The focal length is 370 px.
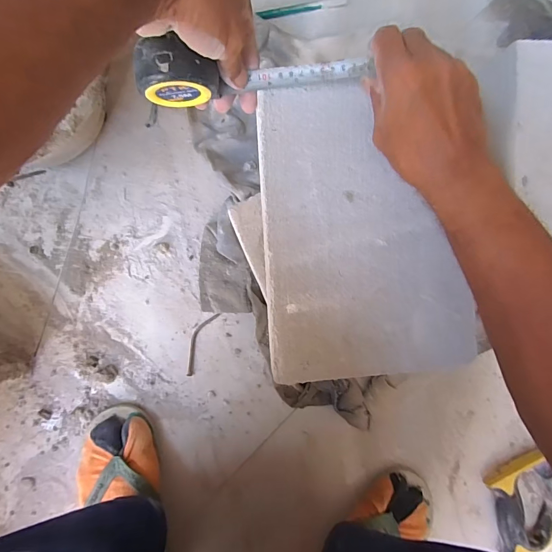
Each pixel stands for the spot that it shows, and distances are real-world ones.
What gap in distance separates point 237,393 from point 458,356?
0.925ft

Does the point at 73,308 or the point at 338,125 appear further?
the point at 73,308

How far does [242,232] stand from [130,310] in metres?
0.199

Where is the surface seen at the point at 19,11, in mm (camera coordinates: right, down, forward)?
(-116, -120, 162)

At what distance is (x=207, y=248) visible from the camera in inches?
19.79

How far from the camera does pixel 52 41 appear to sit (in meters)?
0.174

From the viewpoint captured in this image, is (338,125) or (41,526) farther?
(338,125)

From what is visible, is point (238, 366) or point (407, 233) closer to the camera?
point (407, 233)

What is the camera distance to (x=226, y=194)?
1.647 feet

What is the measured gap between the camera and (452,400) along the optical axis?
0.525 m

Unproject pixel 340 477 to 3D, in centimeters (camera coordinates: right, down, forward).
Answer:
(8.9, 28.1, 52.8)

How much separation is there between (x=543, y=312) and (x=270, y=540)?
1.515 feet

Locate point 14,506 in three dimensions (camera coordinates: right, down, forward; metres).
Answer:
(-0.345, 0.305, 0.486)

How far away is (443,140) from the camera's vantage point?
0.926 ft

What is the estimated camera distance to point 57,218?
1.610 ft

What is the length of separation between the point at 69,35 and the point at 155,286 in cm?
35.2

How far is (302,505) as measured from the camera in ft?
1.708

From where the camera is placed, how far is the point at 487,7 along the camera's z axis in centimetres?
52.3

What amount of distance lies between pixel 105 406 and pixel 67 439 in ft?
0.216

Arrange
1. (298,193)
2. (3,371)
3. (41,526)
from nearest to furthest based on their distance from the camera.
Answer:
(41,526) → (298,193) → (3,371)

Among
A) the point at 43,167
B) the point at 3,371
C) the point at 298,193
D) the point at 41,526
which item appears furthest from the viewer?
the point at 43,167

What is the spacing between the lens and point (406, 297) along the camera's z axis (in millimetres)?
365

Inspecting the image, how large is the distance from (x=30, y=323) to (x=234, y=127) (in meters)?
0.378
